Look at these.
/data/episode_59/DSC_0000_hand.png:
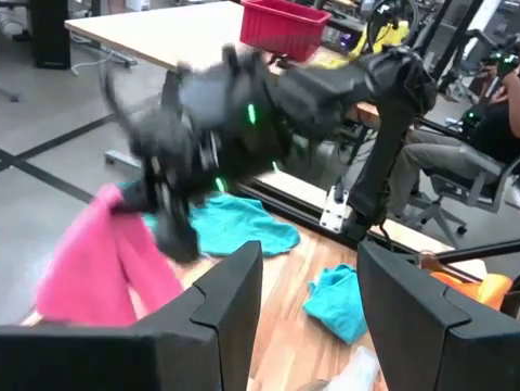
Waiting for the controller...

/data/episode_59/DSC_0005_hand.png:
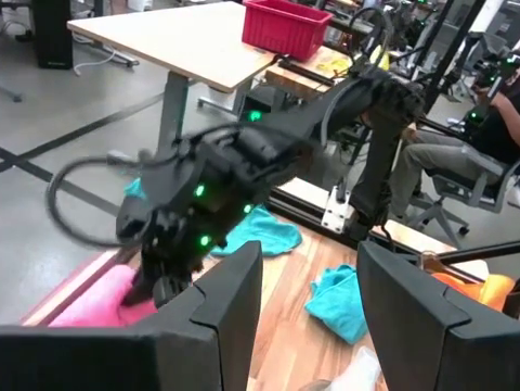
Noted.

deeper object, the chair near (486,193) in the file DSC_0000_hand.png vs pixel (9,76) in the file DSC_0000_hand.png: Pixel (9,76) in the file DSC_0000_hand.png
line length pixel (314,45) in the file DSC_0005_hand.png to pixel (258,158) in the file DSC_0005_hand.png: 6 feet
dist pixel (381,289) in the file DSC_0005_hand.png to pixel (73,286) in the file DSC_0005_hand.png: 2 feet
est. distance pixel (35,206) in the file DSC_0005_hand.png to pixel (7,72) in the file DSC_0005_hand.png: 5 feet
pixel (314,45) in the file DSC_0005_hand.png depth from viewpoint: 7 feet
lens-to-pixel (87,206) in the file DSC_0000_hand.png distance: 6 feet
